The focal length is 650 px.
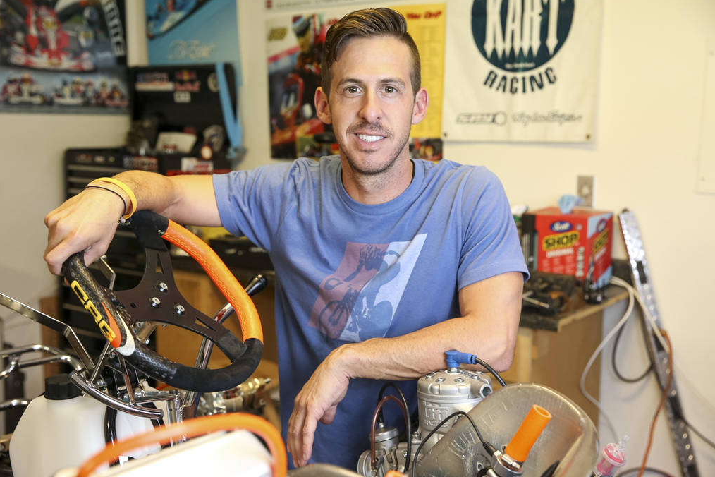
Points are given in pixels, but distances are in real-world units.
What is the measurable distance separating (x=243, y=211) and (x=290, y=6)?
183 centimetres

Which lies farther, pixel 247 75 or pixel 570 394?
pixel 247 75

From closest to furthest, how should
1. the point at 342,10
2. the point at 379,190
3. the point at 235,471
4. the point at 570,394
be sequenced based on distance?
the point at 235,471 < the point at 379,190 < the point at 570,394 < the point at 342,10

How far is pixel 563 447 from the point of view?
738mm

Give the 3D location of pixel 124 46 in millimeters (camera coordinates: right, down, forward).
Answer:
(-1267, -1040, 3549)

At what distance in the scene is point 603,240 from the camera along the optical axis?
2.25m

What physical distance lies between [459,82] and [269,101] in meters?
1.04

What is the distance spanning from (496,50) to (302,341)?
1.49 meters

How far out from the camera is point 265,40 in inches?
125

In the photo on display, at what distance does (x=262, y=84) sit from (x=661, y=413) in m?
2.25

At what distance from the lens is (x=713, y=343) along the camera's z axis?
2.18 meters

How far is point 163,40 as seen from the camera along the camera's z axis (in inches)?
139

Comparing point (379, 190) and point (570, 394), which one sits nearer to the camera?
point (379, 190)

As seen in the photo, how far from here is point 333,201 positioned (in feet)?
4.78

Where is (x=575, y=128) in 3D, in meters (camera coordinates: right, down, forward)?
(0.78, -0.40, 2.34)

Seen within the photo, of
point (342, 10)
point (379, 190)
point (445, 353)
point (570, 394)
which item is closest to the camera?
point (445, 353)

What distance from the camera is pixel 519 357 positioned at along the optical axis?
1.99m

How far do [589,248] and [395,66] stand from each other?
110 cm

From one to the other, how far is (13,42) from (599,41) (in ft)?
8.42

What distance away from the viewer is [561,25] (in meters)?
2.30

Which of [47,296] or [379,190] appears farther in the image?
[47,296]

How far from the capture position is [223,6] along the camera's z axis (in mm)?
3268

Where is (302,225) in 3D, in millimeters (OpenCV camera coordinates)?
(-125, -29, 1471)
